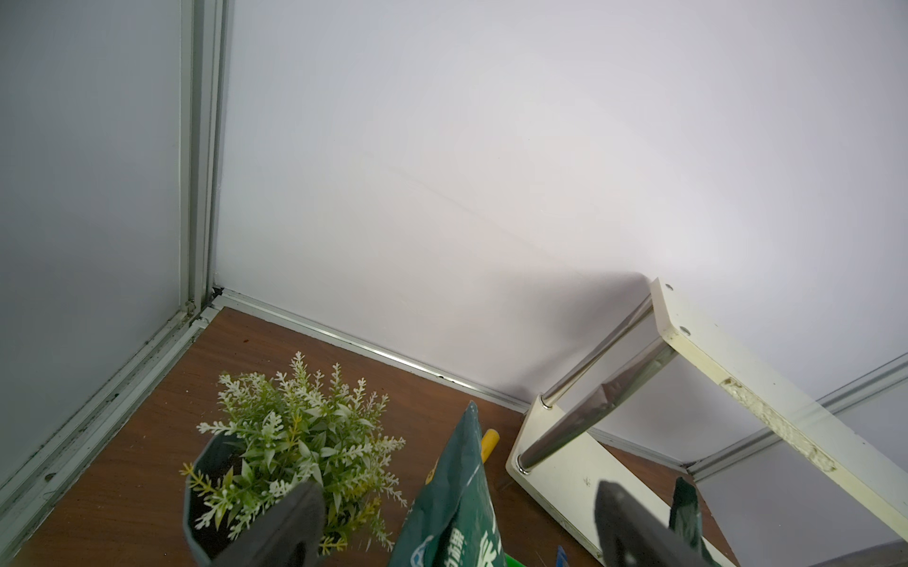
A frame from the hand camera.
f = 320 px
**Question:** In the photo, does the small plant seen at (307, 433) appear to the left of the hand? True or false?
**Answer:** True

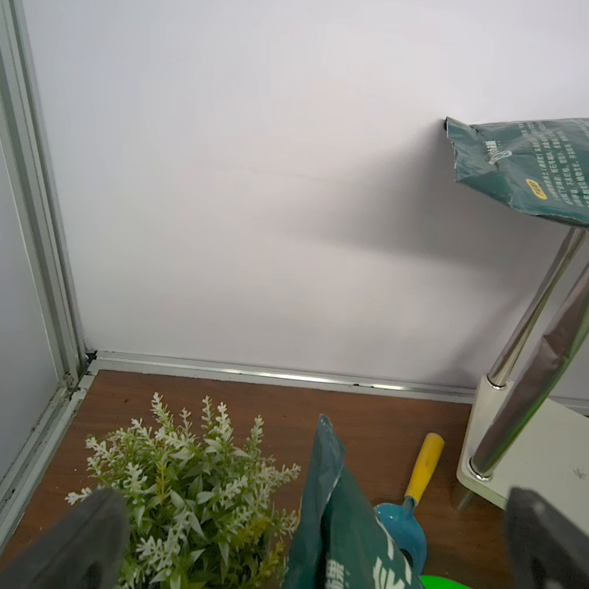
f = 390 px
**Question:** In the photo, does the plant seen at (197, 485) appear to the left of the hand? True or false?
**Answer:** True

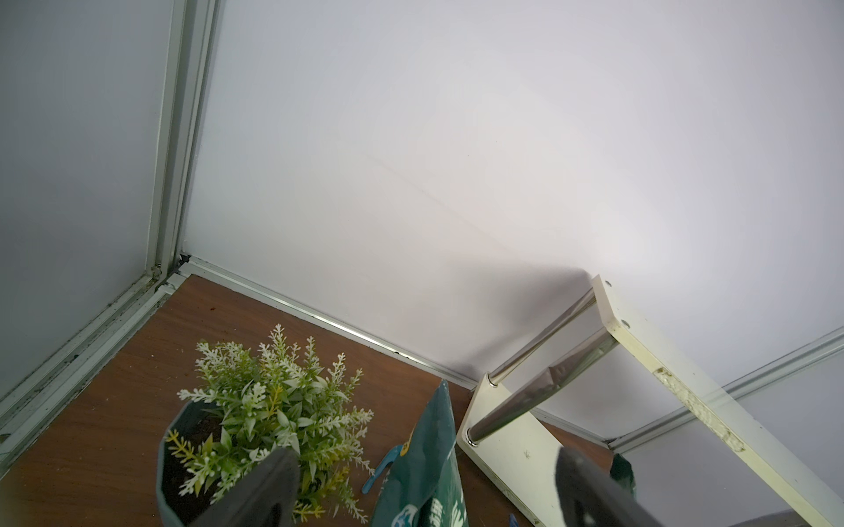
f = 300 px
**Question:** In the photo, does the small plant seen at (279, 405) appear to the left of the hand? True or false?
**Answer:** True

